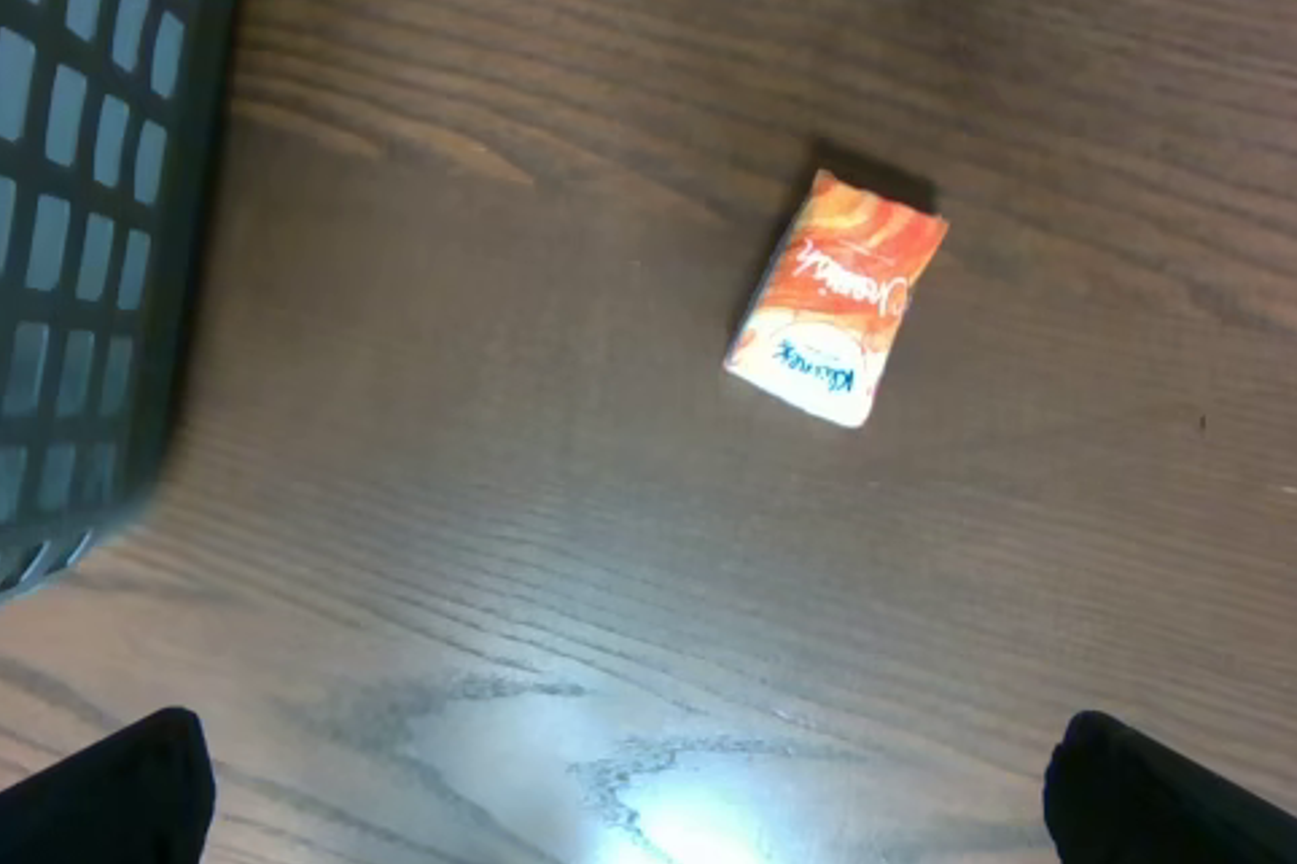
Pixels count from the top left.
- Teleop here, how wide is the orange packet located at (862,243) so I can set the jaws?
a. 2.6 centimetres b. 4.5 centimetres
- b
